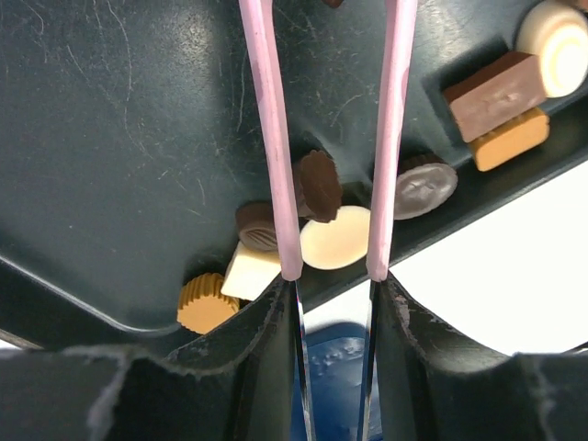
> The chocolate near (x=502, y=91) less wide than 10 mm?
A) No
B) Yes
A
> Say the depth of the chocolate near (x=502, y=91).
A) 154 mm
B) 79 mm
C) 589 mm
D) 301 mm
A
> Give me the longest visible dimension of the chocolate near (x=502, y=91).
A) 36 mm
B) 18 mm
A
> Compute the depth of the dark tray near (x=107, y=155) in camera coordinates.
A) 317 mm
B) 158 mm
B
